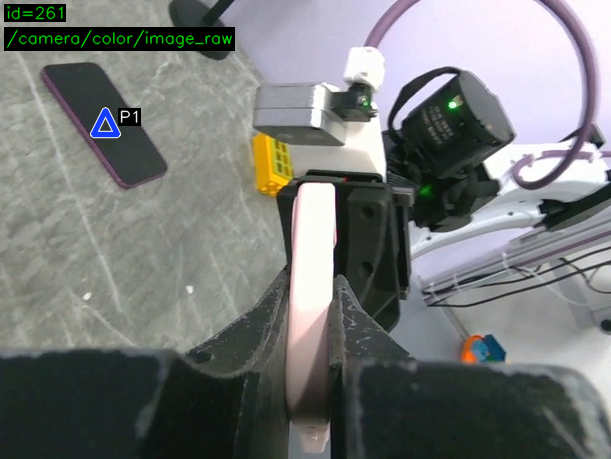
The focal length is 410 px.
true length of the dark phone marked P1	15.0 cm
